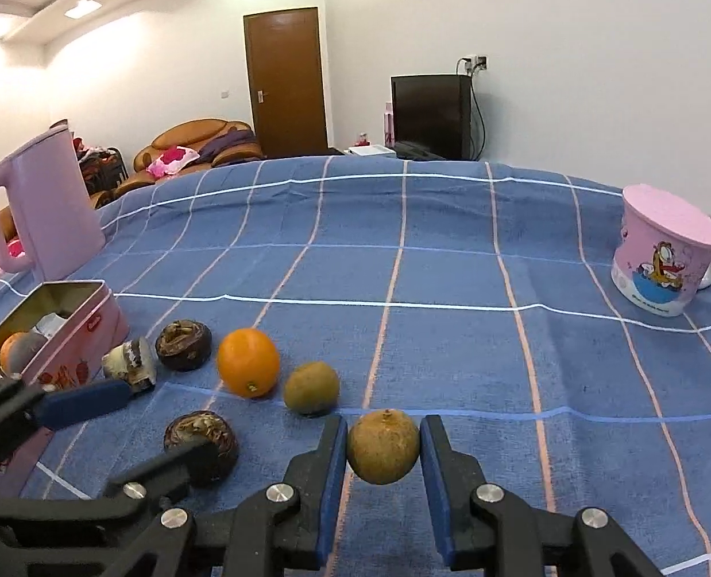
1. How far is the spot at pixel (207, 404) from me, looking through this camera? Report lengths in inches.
7.2 in.
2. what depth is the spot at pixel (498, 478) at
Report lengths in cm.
12.7 cm.
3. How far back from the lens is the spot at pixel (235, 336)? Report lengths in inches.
7.3 in.
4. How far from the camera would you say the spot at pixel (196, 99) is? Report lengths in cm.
339.7 cm.
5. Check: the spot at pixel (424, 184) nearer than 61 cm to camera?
Yes.
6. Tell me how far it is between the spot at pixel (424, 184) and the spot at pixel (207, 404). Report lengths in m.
0.280 m.
